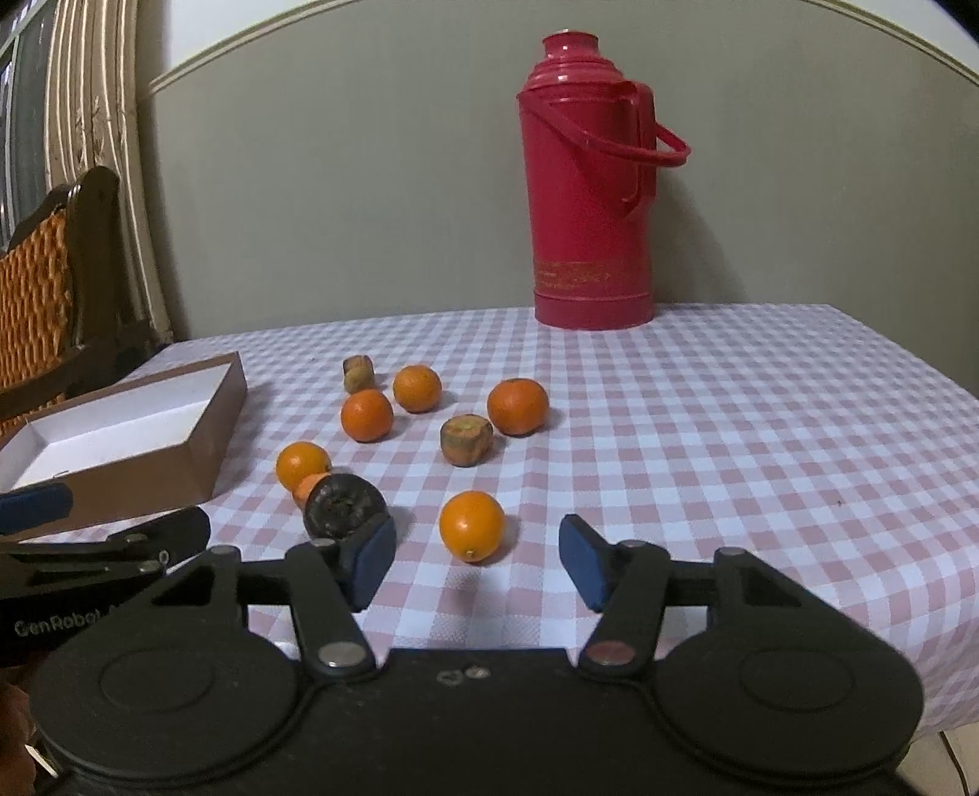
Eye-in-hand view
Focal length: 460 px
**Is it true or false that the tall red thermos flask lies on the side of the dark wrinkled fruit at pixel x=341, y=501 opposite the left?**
true

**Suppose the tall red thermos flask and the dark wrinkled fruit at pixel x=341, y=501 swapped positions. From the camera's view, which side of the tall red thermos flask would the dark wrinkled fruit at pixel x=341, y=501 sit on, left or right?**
right

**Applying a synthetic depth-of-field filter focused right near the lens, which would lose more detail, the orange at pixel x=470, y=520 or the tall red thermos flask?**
the tall red thermos flask

